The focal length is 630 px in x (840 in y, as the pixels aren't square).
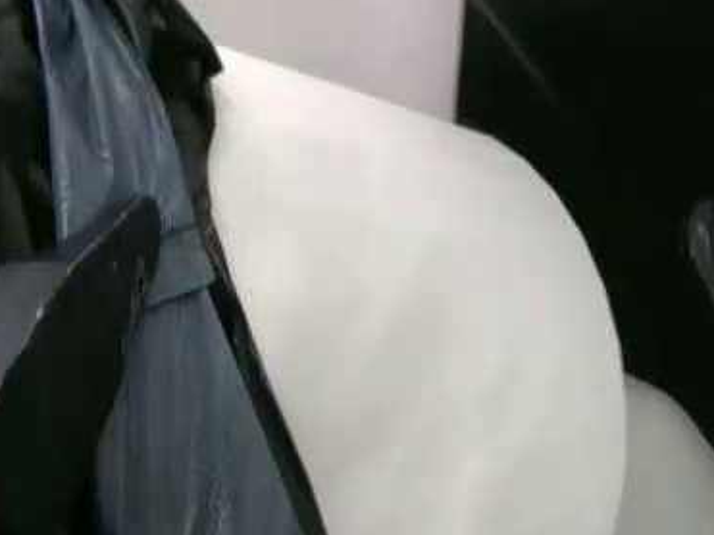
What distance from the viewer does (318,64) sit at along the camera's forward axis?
0.555 m

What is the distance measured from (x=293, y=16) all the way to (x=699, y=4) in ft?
1.166

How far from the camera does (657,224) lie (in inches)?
13.60

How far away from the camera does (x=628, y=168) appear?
0.344 metres

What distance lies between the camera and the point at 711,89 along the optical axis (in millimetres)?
300

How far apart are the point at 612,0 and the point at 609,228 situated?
0.101 m

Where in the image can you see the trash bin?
(416,356)

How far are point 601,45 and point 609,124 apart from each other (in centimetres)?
3.4

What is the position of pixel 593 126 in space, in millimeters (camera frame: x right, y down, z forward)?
(132, -59, 346)

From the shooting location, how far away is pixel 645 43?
1.024 ft

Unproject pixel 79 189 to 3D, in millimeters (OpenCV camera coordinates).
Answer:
(-56, -12, 124)

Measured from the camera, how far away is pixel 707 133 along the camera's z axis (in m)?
0.309

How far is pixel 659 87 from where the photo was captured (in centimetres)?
31.6

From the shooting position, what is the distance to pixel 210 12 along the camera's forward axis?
653mm
